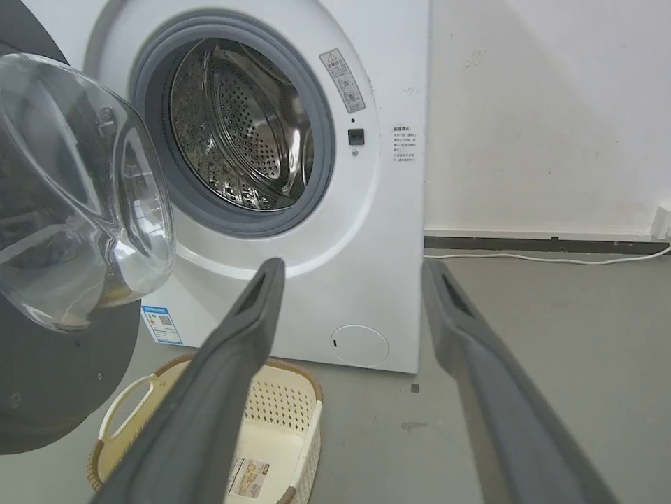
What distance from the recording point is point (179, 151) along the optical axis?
0.636 metres

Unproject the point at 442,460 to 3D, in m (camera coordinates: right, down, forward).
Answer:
(0.176, 0.341, 0.555)

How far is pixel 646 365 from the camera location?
0.654 m

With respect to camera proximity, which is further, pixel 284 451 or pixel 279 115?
pixel 279 115

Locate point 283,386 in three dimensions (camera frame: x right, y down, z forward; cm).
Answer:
(-8.7, 22.5, 57.9)

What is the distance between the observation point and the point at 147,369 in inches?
30.69

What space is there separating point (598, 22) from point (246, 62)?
792 mm

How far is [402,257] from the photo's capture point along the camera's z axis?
536 millimetres

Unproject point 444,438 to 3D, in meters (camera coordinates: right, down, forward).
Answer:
(0.189, 0.321, 0.586)

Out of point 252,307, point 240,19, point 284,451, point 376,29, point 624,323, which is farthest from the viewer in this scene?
point 624,323

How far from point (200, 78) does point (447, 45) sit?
0.591m

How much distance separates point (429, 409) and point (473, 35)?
84.6 cm

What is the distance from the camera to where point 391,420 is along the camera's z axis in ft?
2.051

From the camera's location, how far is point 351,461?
0.571 meters

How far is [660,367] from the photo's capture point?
0.644 metres

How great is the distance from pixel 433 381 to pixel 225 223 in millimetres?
505

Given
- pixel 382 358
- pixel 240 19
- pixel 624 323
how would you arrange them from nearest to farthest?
pixel 240 19
pixel 382 358
pixel 624 323

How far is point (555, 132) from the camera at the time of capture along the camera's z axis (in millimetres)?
860

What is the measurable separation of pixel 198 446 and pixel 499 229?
3.627 feet

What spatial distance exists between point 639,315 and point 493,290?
32.4cm

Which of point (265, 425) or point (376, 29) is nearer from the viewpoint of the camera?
point (376, 29)

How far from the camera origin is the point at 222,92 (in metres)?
0.745
